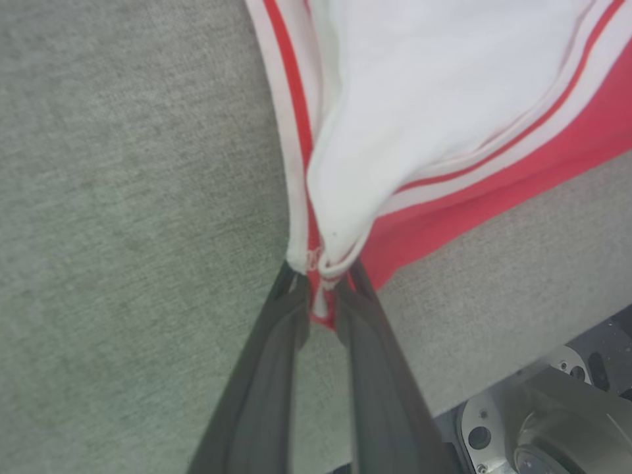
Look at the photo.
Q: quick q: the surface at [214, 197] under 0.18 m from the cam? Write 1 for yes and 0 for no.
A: 1
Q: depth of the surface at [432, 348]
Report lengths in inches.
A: 4.7 in.
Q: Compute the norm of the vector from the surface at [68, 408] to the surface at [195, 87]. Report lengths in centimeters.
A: 10.7 cm.
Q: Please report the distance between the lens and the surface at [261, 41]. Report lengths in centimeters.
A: 8.8 cm.
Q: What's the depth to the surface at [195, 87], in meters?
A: 0.092 m.
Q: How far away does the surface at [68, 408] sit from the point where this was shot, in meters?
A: 0.103 m.
